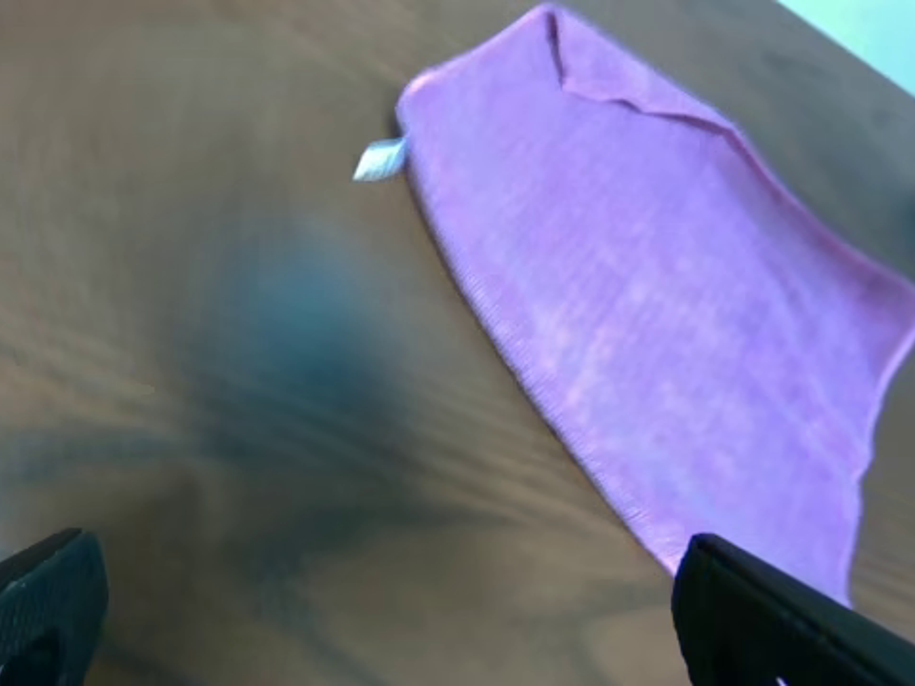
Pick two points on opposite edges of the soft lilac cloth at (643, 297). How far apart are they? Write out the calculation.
Physical size ≈ 31.5 cm
Edges: (406, 91), (858, 484)
Size in the image = √((858 − 406)² + (484 − 91)²) = 599 px
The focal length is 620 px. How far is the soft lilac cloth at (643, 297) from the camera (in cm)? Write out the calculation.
Distance from the camera = focal length × physical size / size in the image = 620 × 31.5 / 599 = 32.6 cm
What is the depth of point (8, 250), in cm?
19.2
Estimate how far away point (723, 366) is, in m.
0.319
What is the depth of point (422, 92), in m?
0.295
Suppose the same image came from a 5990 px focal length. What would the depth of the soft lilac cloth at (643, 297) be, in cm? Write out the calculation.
Distance from the camera = focal length × physical size / size in the image = 5990 × 31.5 / 599 = 315.0 cm
